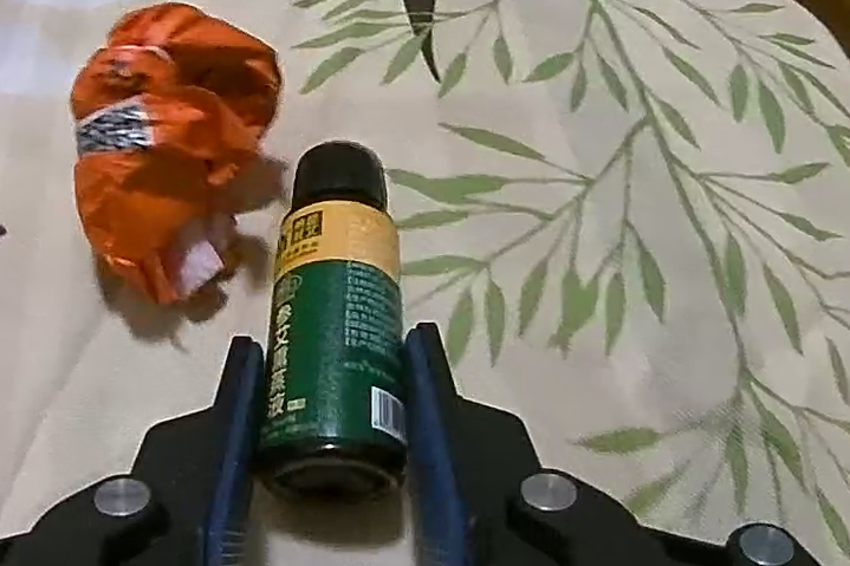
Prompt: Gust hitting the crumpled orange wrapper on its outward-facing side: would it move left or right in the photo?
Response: Right

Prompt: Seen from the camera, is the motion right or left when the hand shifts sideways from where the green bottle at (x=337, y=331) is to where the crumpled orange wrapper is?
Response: Left

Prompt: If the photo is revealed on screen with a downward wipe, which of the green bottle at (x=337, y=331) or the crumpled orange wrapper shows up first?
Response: The crumpled orange wrapper

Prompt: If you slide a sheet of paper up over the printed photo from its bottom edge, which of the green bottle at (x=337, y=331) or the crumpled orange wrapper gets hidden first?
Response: The green bottle

